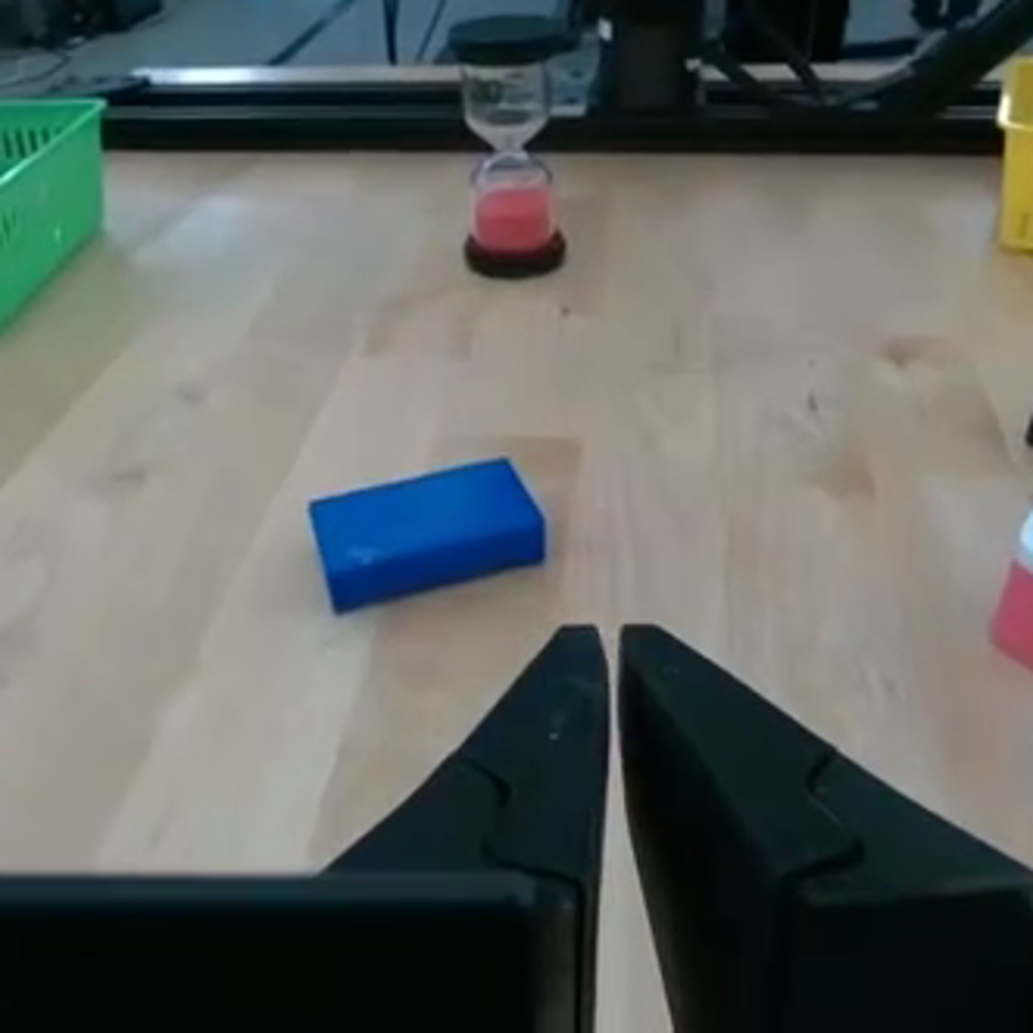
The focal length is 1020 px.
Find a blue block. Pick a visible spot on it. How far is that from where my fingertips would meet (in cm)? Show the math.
Where the fingertips would meet: pixel (600, 657), depth ≈ 11.0 cm
Blue block: pixel (425, 532), depth ≈ 28.0 cm
Forward = object depth − fingertip depth = 28.0 − 11.0 = 17.0 cm
Right of the fingertips ≈ -3.2 cm
Down from the fingertips ≈ -0.5 cm
Straight-line distance = √(forward² + right² + down²) = √(17.0² + (-3.2)² + (-0.5)²) = 17.3 cm
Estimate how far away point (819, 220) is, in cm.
47.6
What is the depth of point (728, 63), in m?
0.56
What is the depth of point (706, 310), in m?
0.41
